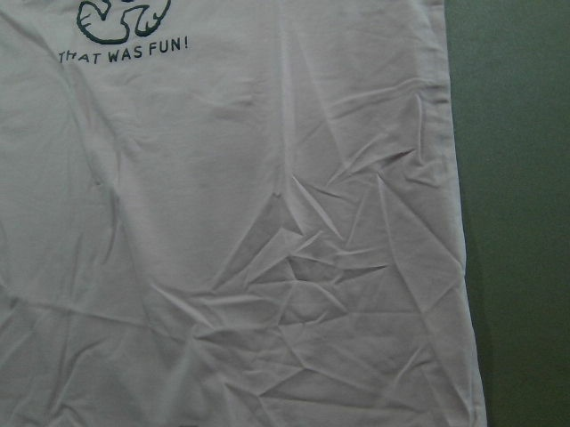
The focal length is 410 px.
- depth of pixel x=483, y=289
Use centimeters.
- The depth is 23.1 cm.
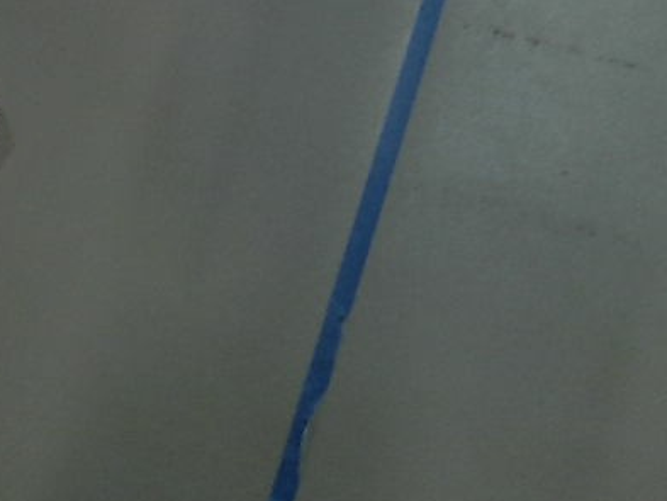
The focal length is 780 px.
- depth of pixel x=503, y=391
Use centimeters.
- The depth is 33.8 cm.
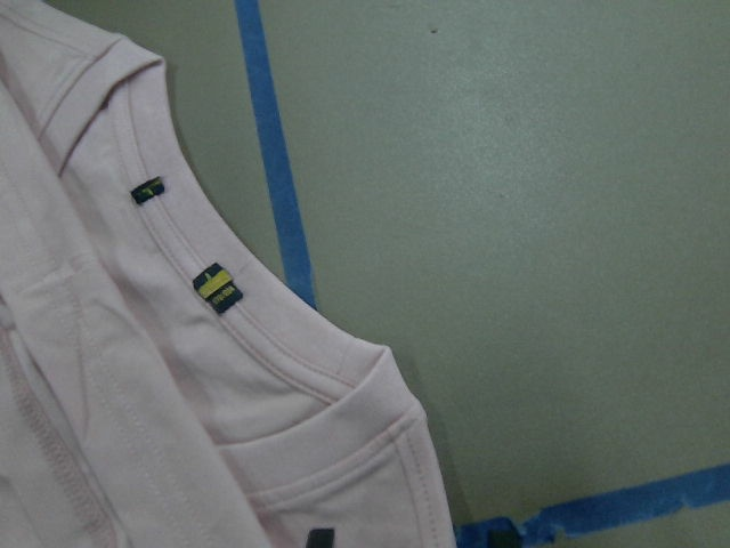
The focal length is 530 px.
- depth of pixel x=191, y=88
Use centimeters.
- The depth is 22.0 cm.
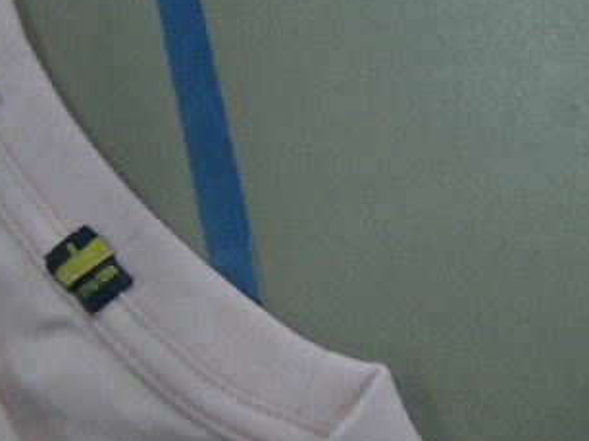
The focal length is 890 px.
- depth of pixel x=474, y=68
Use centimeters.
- The depth is 19.6 cm.
